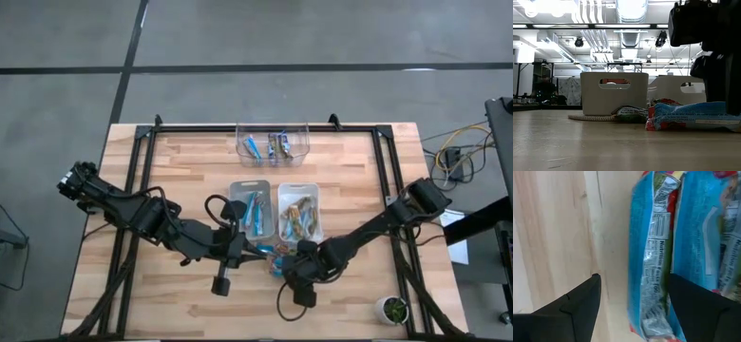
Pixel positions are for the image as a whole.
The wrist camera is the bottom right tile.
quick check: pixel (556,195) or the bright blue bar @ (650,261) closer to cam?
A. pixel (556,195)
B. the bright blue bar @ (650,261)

B

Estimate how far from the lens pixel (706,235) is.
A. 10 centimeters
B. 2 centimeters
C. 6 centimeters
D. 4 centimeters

A

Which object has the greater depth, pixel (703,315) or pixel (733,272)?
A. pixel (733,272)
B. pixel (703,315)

A

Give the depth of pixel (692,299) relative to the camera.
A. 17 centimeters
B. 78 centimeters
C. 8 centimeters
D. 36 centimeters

C

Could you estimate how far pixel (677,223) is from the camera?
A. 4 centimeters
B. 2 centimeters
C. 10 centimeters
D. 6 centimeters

C

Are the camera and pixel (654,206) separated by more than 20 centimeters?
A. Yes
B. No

B

